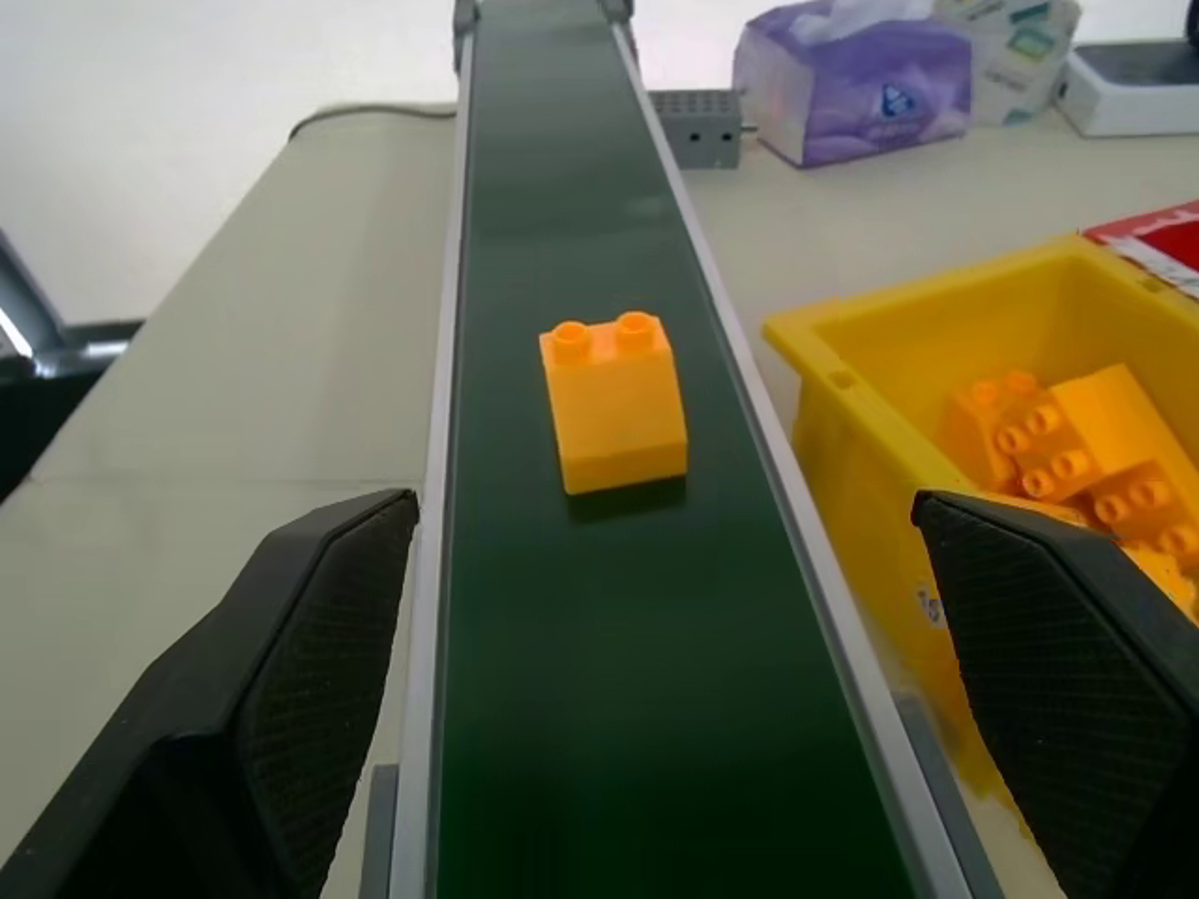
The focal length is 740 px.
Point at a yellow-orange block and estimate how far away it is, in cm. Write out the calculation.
Position in the image: (613, 399)
Edge pixels: (603, 323), (629, 485)
Size in pixels = sqrt((629 - 603)**2 + (485 - 323)**2) = 164 px
Real size ~ 4.0 cm
Depth = focal length * real size / size in pixels = 740 * 4.0 / 164 = 18.0 cm
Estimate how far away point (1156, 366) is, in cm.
22.3
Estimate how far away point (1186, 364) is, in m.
0.215
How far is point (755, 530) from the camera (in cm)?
16.6
